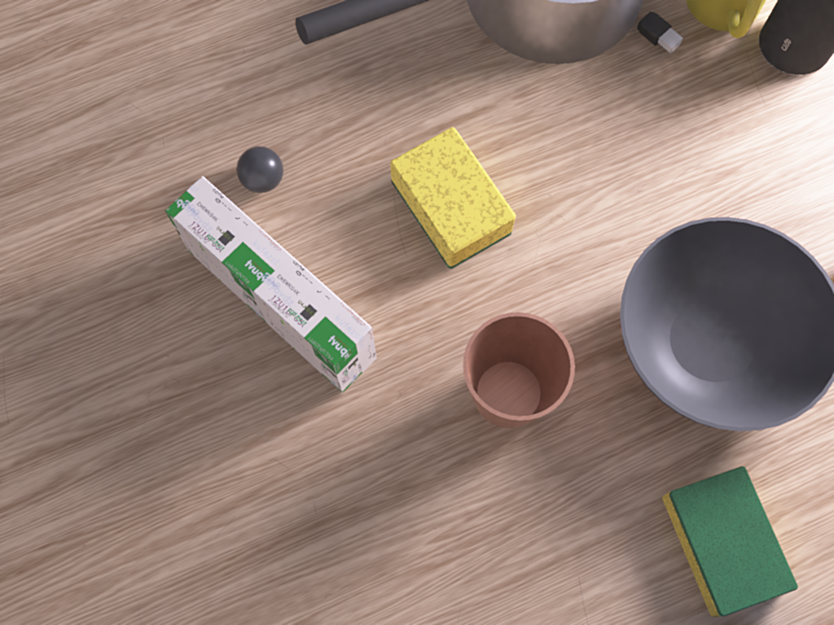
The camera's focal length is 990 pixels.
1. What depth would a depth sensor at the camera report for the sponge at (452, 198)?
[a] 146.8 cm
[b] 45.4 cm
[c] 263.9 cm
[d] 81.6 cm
d
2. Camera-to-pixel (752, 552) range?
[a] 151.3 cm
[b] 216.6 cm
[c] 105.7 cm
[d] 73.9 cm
d
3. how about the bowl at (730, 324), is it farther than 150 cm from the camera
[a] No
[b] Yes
a
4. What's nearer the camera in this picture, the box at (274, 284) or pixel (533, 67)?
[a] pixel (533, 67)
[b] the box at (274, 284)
b
